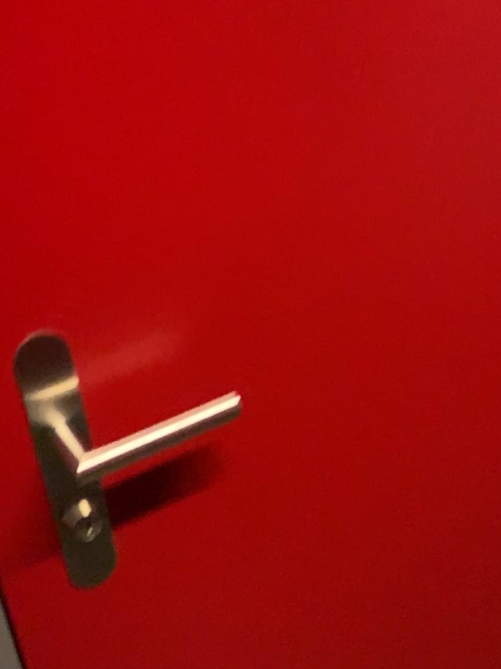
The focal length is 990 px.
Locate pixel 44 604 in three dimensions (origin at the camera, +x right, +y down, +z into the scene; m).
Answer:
(-0.16, 0.21, 0.78)

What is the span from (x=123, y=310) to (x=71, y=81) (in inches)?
6.4

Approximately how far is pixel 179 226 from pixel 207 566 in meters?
0.32

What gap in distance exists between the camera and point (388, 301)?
0.83m

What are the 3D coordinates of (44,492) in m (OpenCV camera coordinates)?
(-0.15, 0.12, 0.73)

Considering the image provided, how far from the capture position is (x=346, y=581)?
97 cm

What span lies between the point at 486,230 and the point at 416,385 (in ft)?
0.49

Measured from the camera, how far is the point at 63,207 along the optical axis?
2.13 ft

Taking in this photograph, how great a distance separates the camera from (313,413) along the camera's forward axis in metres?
0.85

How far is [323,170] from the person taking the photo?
0.74 meters

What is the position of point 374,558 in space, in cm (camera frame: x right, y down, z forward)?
(12, 22, 97)

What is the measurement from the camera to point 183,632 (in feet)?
2.87

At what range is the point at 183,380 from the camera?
76 cm

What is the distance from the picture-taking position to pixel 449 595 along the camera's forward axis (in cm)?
107

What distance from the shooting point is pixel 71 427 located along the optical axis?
72 cm

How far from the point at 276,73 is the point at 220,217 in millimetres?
107
